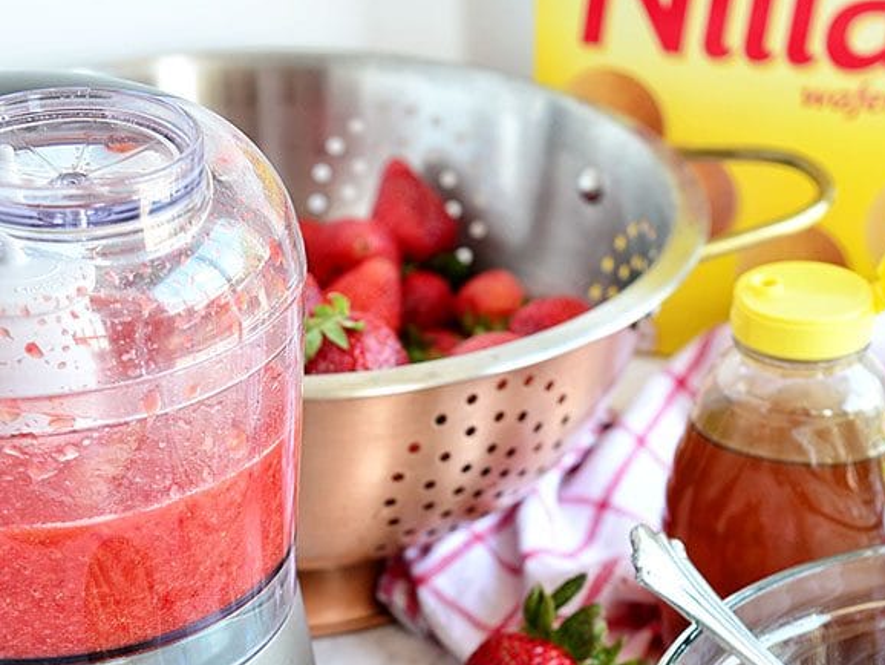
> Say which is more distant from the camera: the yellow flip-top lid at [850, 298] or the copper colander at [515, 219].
the copper colander
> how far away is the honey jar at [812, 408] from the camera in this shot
764 mm
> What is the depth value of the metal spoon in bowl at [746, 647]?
700 mm
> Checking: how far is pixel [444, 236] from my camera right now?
926 mm
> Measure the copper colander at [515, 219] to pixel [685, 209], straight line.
115 mm
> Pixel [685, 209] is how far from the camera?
831 mm
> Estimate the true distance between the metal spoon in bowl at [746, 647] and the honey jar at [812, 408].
96 mm
